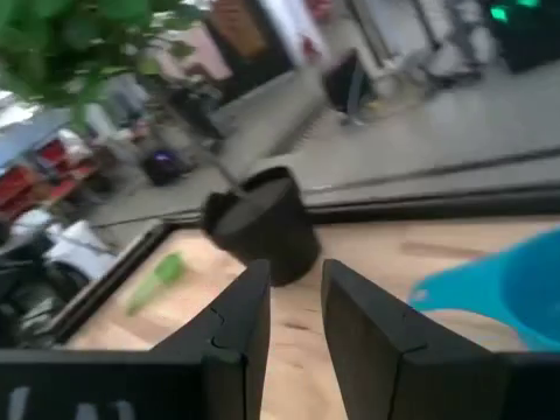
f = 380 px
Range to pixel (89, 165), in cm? 391.1
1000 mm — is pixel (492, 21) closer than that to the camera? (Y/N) N.
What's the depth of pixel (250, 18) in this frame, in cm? 369.2
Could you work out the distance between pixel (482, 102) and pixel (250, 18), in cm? 247.6
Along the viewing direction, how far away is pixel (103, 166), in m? 3.964
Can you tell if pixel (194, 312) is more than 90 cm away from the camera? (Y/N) N.
